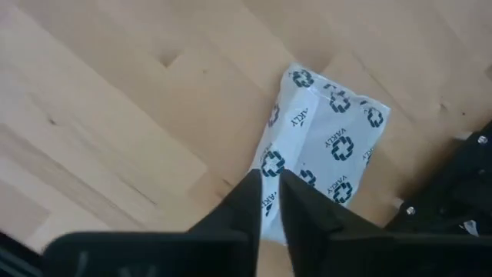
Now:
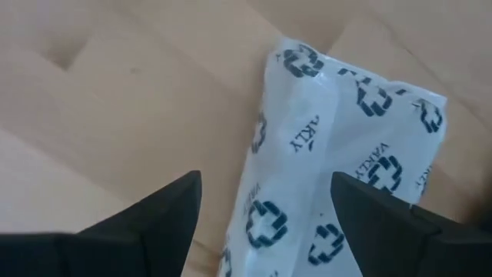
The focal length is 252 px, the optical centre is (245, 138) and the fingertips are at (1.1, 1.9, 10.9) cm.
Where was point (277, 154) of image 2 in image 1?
[283, 126]
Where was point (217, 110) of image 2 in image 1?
[250, 100]
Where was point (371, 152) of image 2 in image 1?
[335, 132]
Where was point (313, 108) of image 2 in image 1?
[304, 104]
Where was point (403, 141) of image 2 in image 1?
[355, 129]
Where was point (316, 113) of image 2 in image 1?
[306, 107]
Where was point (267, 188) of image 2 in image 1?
[276, 145]
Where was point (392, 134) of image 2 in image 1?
[348, 124]
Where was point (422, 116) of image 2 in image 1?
[368, 116]
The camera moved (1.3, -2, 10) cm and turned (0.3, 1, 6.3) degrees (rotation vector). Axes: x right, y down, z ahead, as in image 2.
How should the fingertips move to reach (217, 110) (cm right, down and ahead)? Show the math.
Same point in image 1: (250, 100)
Lens distortion: small
Corrected for the turn = (250, 100) rotated by (-0.3, -1, -6.3) degrees = (241, 101)
Parallax in x = 241 - 217 = 24 px
Pixels from centre = 241 - 245 = -4 px
Depth = (focal length × move right - pixels from centre × move ahead) / parallax = (252 × 1.3 - (-4) × 10) / 24 = (327.6 - (-40)) / 24 = 367.6 / 24 = 15.3 cm
Right of the camera = (x - centre x) × depth / focal length = (217 - 245) × 15.3 / 252 = -1.7 cm
Down from the camera = (y - centre y) × depth / focal length = (110 - 138) × 15.3 / 252 = -1.7 cm
From the fingertips = (right, down, depth) - fingertips = (-1.7, -1.7, 15.3) - (1.1, 1.9, 10.9) = (-2.8, -3.6, 4.4) cm
If I closed now, would that point be between the fingertips? no
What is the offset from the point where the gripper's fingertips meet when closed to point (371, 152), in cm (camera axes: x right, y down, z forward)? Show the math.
Same point in image 1: (335, 132)
Lens distortion: small
Corrected for the turn = (335, 132) rotated by (-0.3, -1, -6.3) degrees = (329, 124)
Parallax in x = 329 - 371 = -42 px
Pixels from centre = 329 - 245 = 84 px
Depth = (focal length × move right - pixels from centre × move ahead) / parallax = (252 × 1.3 - 84 × 10) / (-42) = (327.6 - 840) / (-42) = -512.4 / (-42) = 12.2 cm
Right of the camera = (x - centre x) × depth / focal length = (371 - 245) × 12.2 / 252 = 6.1 cm
Down from the camera = (y - centre y) × depth / focal length = (152 - 138) × 12.2 / 252 = 0.7 cm
From the fingertips = (right, down, depth) - fingertips = (6.1, 0.7, 12.2) - (1.1, 1.9, 10.9) = (5.0, -1.2, 1.3) cm
If I closed now, would that point be between the fingertips? no
